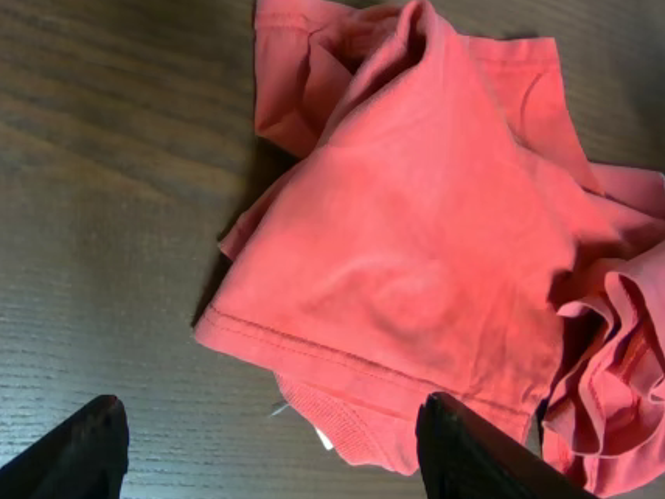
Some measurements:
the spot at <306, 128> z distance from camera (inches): 9.8
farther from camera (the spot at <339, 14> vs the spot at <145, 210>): spot at <339, 14>
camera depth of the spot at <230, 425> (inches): 9.4
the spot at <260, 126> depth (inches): 9.5
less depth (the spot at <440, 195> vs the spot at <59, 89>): spot at <59, 89>
